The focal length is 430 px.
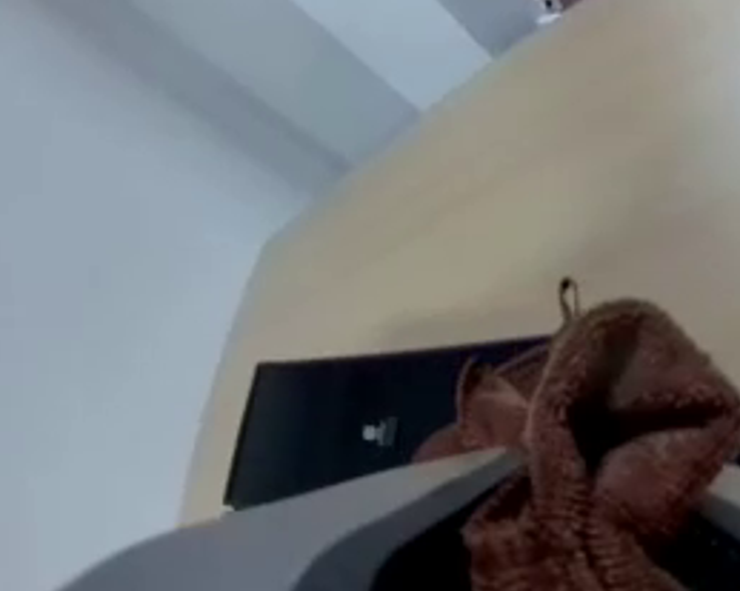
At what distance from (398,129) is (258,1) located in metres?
0.382

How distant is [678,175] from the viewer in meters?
0.172

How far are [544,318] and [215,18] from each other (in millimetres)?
890

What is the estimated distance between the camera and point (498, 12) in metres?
1.170

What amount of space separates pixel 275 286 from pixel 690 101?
0.562 meters

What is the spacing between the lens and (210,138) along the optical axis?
0.833m

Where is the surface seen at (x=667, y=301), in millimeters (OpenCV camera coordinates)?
(125, 5, 156)

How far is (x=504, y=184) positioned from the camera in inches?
11.69

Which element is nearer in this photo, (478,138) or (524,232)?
(524,232)

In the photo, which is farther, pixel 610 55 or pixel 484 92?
pixel 484 92

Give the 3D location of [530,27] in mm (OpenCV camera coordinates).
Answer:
(464, -885, 1183)

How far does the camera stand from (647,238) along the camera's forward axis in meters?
0.176

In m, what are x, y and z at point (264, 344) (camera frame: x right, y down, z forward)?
(-0.131, 0.060, 0.570)

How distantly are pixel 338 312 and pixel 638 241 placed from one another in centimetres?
29.8

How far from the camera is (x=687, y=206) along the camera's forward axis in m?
0.162

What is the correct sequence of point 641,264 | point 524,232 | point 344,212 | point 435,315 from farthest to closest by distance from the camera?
point 344,212
point 435,315
point 524,232
point 641,264

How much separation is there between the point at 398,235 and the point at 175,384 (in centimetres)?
45.7

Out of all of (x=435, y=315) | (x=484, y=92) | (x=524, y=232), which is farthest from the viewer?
(x=484, y=92)

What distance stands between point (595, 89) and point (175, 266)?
0.674 metres

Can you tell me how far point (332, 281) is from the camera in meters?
0.476

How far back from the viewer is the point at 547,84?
311 millimetres

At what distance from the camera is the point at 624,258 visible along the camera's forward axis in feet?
0.602

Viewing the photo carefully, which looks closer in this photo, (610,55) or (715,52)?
(715,52)
